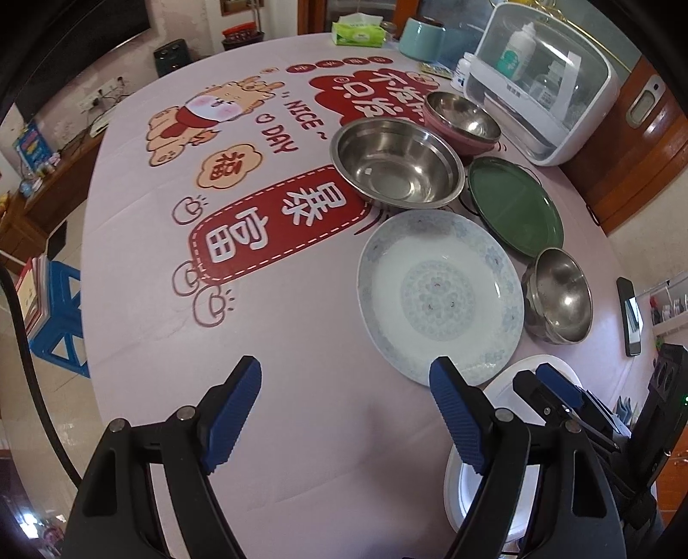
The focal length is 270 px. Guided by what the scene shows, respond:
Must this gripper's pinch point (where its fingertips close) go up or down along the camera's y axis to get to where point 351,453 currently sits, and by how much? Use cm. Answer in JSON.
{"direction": "down", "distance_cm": 10.7}

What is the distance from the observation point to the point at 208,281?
0.245m

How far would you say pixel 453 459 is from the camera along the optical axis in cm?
18.9

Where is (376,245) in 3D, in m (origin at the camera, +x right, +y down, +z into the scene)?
(0.032, -0.044, 0.244)

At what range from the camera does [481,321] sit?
25.1 centimetres

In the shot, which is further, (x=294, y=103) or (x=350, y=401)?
(x=294, y=103)

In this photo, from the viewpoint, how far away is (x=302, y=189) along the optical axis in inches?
11.39

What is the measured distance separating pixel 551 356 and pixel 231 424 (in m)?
0.311

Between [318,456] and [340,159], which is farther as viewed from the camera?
[340,159]

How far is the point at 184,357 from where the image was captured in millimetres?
218

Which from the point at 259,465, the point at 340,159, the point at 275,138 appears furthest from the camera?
the point at 275,138

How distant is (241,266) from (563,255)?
362 millimetres

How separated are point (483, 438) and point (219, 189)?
0.340 meters

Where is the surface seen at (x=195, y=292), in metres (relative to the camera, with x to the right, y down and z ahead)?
(-0.150, 0.000, 0.240)

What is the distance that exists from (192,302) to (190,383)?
0.081m

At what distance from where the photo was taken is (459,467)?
0.613 ft

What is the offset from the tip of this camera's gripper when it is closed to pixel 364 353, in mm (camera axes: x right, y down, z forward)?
(20, 20, 104)

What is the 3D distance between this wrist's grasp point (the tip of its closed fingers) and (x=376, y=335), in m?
0.097

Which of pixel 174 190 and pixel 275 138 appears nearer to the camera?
pixel 174 190

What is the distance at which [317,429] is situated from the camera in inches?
8.22

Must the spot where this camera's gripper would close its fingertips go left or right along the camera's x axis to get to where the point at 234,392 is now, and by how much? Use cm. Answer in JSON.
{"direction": "left", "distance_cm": 3.9}

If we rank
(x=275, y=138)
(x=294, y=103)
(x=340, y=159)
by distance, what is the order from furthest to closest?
1. (x=294, y=103)
2. (x=275, y=138)
3. (x=340, y=159)

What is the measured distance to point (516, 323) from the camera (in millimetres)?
225

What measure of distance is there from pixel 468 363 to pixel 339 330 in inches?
5.08

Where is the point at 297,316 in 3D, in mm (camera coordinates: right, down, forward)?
(-41, 23, 241)

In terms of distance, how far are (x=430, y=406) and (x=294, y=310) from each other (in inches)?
6.16

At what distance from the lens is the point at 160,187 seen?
281 millimetres
